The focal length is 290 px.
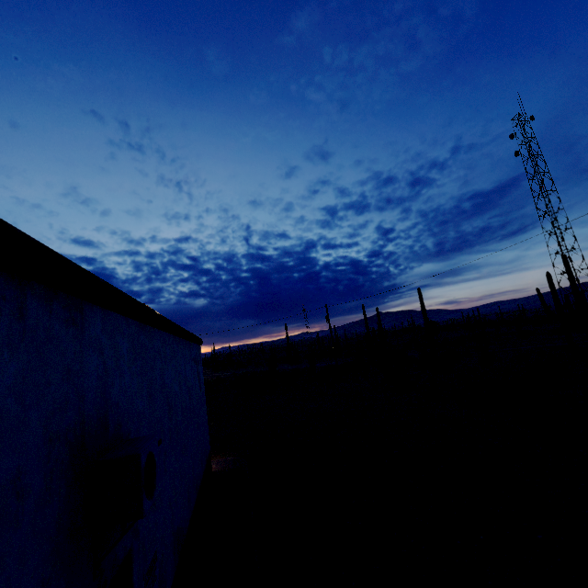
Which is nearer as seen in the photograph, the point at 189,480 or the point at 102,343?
the point at 102,343

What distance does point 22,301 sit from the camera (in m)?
1.99

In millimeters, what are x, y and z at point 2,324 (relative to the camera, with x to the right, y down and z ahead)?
(-1776, 187, 1790)

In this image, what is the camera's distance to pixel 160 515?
439 centimetres

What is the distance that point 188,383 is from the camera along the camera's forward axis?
8.21 meters

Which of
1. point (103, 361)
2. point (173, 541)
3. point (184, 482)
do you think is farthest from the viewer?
point (184, 482)

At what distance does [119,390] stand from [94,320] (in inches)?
38.2

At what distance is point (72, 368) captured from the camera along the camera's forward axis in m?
2.49

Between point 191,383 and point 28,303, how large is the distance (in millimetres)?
7219

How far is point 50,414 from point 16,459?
401 mm

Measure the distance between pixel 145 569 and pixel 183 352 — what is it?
4820mm

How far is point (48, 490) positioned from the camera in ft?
6.65

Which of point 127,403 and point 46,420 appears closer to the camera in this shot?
point 46,420

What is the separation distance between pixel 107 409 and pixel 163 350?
2781 millimetres

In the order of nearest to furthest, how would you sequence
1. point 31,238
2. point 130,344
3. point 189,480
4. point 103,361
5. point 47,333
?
point 31,238 → point 47,333 → point 103,361 → point 130,344 → point 189,480

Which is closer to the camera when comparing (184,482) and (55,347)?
(55,347)

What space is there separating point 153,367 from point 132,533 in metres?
2.24

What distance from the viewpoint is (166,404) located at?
5516mm

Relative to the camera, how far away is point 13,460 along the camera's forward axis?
5.76ft

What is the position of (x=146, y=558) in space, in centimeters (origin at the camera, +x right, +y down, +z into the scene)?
(-184, 329, 366)

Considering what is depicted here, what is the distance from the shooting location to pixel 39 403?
2.04 meters

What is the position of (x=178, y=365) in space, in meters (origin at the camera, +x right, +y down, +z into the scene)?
(-2.78, 1.72, 7.08)

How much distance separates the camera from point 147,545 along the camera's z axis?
147 inches
